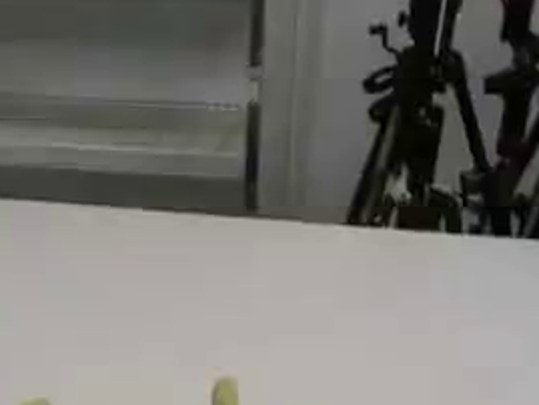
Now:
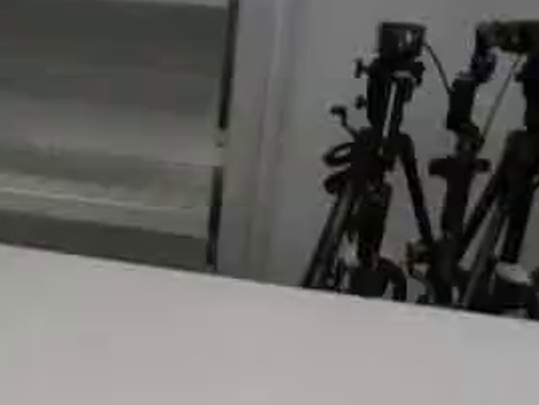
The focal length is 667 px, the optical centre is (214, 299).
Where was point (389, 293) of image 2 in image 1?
[443, 228]
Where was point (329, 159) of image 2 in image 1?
[370, 85]
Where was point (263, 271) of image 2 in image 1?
[304, 212]
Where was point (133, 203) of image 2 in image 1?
[163, 148]
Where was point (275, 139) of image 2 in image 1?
[307, 69]
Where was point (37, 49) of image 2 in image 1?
out of view
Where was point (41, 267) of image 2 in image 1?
[74, 225]
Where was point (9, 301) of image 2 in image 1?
[42, 266]
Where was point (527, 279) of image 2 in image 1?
out of view
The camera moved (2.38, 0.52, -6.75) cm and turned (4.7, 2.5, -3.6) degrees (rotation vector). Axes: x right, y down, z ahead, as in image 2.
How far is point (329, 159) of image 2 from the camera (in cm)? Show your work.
In image 1: (370, 85)
Lens distortion: small
With the camera's turn undone = (370, 85) rotated by (-4.7, -2.5, 3.6) degrees = (348, 155)
Shift in x = 348 - 329 = 19 px
Pixels from centre = 348 - 214 = 134 px
Depth = (focal length * move right - pixels from centre * move ahead) / shift = (667 * 2.38 - 134 * (-6.75)) / 19 = (1587.46 - (-904.5)) / 19 = 2491.96 / 19 = 131.2 cm
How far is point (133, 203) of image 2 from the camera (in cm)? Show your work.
In image 1: (163, 148)
Lens distortion: small
With the camera's turn undone = (163, 148) rotated by (-4.7, -2.5, 3.6) degrees = (142, 200)
Shift in x = 142 - 133 = 9 px, too small to triangulate
Estimated depth ~ 113.6 cm
